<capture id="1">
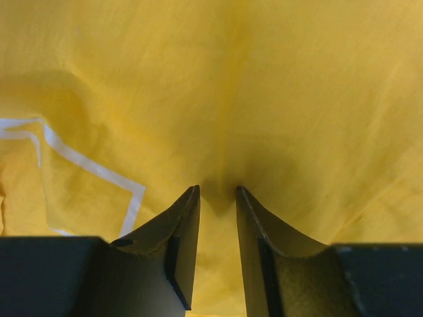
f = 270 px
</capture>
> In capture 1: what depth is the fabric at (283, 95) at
roughly 11.2 centimetres
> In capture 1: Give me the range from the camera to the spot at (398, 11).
roughly 9.1 centimetres
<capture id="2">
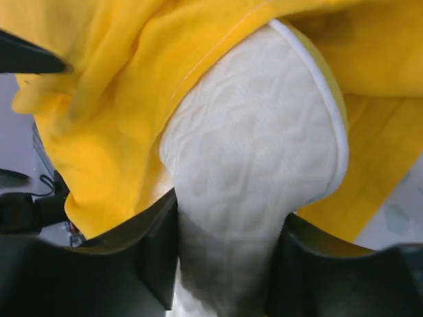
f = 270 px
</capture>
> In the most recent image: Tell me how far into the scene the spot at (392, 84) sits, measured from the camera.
roughly 13.3 centimetres
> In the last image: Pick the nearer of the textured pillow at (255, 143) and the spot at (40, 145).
the textured pillow at (255, 143)
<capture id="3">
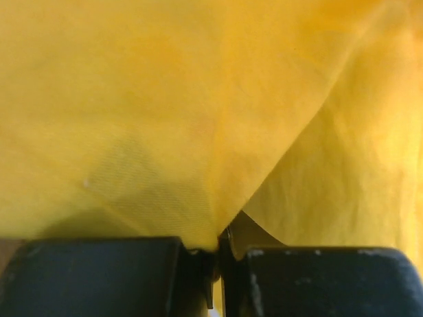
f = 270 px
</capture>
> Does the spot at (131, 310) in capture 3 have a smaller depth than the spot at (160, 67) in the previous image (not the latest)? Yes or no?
yes
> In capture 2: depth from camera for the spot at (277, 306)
roughly 9.1 centimetres
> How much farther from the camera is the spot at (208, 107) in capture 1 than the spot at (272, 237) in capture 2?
3.1 centimetres
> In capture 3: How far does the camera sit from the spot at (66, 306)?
roughly 3.0 centimetres
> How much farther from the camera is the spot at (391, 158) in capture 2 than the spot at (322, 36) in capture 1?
5.9 centimetres
